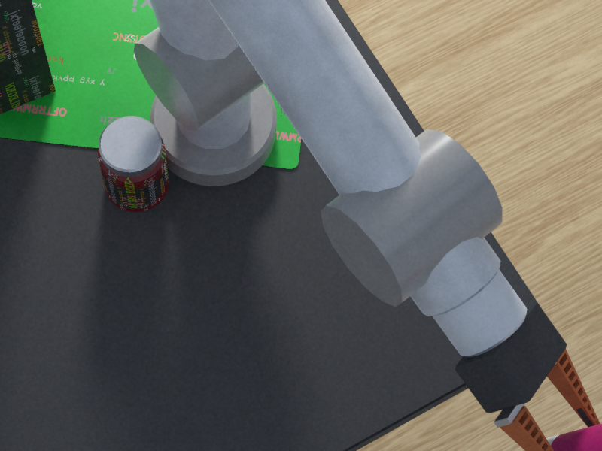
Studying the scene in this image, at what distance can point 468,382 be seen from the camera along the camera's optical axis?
43.32 inches

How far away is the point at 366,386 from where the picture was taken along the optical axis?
4.376 ft

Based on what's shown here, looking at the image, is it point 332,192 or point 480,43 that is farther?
point 480,43

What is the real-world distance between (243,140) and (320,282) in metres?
0.162

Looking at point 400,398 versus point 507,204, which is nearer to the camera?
point 400,398

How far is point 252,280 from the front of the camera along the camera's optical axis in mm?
1370

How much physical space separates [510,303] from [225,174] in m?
0.393

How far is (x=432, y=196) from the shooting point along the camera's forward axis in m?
1.048

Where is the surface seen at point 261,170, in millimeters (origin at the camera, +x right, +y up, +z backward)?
(-40, 56, -1415)

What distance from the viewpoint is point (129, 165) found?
130.2 centimetres

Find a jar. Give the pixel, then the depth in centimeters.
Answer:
(133, 164), 130.3 centimeters

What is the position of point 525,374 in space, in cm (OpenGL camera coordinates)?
(17.5, -11.7, -108.3)

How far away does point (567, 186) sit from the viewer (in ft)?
7.501

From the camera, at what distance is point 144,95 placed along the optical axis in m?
1.440

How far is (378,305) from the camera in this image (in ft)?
4.479

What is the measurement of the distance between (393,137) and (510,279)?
14.77 inches

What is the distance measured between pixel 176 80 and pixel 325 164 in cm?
21.8

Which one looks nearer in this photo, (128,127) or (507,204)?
(128,127)
